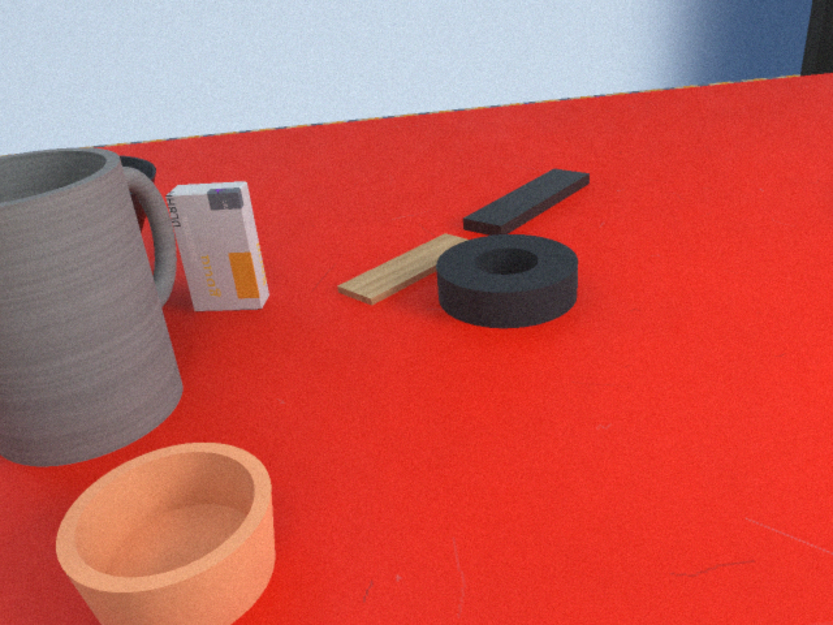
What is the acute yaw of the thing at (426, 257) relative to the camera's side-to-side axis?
47 degrees

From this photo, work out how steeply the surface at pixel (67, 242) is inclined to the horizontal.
90 degrees

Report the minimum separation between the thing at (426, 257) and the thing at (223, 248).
0.038 meters

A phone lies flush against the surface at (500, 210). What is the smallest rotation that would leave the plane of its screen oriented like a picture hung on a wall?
90 degrees

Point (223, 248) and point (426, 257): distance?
0.114 meters

